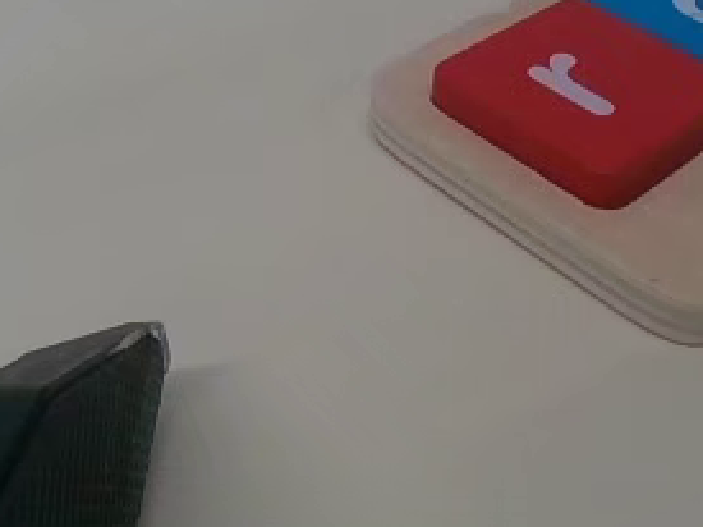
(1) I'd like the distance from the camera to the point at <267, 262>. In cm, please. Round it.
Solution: 13 cm
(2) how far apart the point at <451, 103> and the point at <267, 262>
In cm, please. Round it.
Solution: 3 cm
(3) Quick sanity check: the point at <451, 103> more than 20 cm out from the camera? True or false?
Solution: False
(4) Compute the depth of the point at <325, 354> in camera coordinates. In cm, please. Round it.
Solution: 12 cm
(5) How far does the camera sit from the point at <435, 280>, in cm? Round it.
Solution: 13 cm
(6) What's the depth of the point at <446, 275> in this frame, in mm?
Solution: 126 mm
